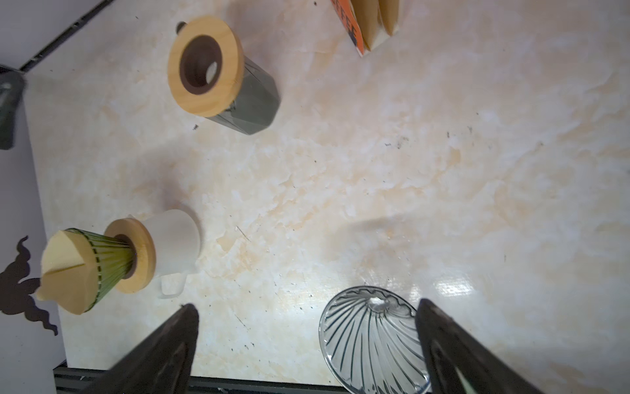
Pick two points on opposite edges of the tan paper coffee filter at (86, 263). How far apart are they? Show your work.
Physical span ≈ 9.2 cm
Endpoints: (74, 313), (94, 233)
Apparent span = sqrt((94 - 74)^2 + (313 - 233)^2) = 82 px
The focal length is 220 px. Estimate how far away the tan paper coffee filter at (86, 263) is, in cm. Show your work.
Distance = focal length * physical span / apparent span = 220 * 9.2 / 82 = 24.7 cm
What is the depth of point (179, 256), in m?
0.348
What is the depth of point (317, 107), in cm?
31.1
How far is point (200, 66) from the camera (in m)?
0.258
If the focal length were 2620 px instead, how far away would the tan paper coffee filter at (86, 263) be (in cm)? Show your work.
Distance = focal length * physical span / apparent span = 2620 * 9.2 / 82 = 294.0 cm
